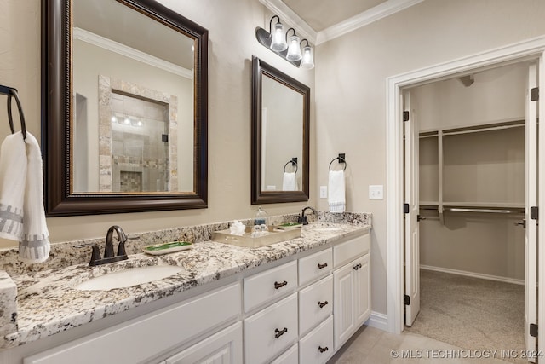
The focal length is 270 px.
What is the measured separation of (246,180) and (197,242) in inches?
23.0

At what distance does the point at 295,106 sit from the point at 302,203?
88 centimetres

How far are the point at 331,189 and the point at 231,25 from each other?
1.53 m

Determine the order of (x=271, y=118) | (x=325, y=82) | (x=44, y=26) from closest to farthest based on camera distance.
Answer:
1. (x=44, y=26)
2. (x=271, y=118)
3. (x=325, y=82)

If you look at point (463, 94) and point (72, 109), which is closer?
point (72, 109)

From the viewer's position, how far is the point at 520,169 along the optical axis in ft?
10.6

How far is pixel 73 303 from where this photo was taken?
0.75 meters

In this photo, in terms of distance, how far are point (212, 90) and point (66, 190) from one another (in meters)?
0.99

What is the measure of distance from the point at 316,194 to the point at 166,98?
1678 millimetres

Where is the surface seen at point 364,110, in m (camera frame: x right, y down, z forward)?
(0.81, -0.64, 2.45)

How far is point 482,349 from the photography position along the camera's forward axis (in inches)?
78.4

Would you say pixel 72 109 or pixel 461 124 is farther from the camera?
pixel 461 124

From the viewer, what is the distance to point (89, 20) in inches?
49.4

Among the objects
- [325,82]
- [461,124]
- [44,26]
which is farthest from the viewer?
[461,124]

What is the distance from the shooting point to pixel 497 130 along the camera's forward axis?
3391mm

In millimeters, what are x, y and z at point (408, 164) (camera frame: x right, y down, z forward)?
(1172, -154, 2373)

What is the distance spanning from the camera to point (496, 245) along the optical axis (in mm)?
3416

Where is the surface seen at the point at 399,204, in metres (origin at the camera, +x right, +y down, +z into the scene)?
(1.05, 0.18, 2.27)

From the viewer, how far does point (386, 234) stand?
2311mm

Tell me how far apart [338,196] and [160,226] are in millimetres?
1530

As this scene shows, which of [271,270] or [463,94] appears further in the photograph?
[463,94]

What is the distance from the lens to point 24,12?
1084mm

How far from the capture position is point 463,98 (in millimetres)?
3543
